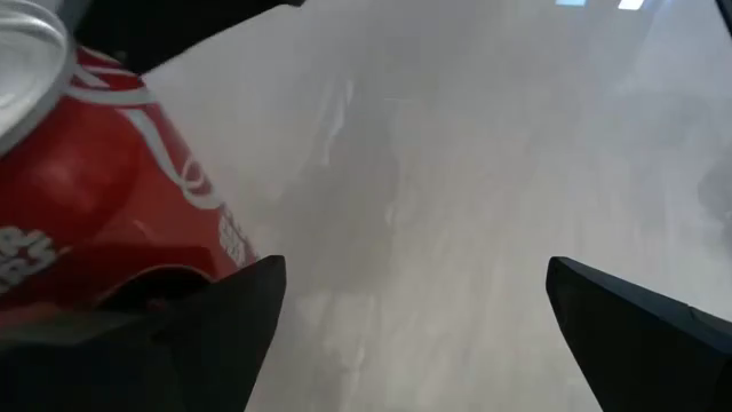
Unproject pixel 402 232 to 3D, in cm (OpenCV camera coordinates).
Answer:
(1.6, 1.1, 17.9)

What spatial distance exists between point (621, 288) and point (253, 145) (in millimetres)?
189

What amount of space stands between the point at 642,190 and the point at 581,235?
1.77 inches

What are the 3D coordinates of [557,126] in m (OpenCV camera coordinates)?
(0.108, -0.048, 0.211)

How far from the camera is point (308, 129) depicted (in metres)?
0.218

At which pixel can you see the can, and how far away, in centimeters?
(104, 172), 7.0 centimeters

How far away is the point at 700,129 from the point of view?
205mm

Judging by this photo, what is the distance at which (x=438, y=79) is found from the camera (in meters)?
0.238

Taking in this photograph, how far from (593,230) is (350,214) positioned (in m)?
0.116

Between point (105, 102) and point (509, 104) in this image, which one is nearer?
point (105, 102)

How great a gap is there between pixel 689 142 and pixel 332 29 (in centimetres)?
23.6

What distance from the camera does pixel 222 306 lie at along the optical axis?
74 millimetres

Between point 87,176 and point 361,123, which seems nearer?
point 87,176

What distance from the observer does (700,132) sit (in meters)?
0.204

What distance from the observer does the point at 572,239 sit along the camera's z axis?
0.172 m

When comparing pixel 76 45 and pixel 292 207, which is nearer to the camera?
pixel 76 45

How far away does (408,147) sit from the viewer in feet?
0.682

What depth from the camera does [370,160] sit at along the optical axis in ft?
0.669
